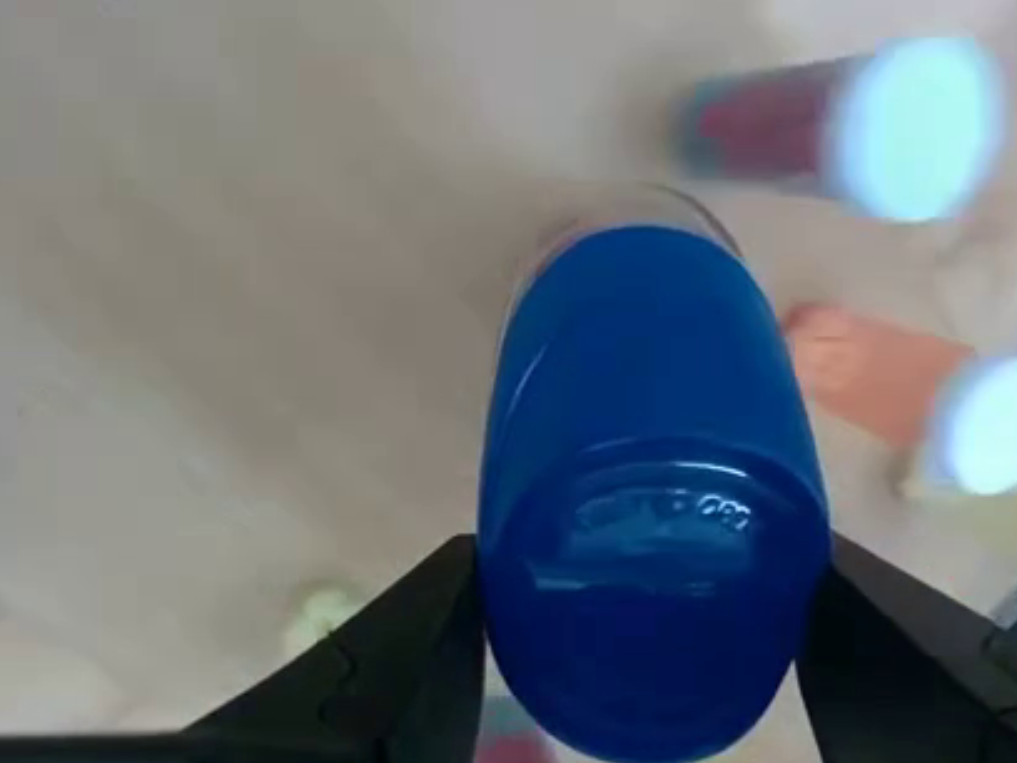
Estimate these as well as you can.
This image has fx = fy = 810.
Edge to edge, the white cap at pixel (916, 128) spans 1.1 inches.
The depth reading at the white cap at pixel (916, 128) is 4.5 inches.
